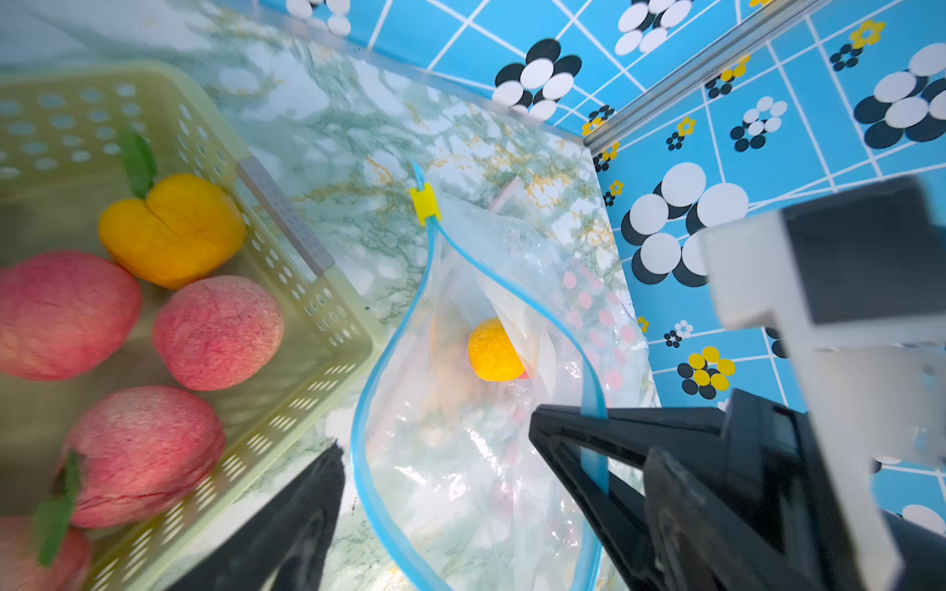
How much more forward travel do the fingers need to be level with the pale yellow perforated basket at (307, 286)?
A) 341 millimetres
B) 224 millimetres
C) 147 millimetres
Answer: C)
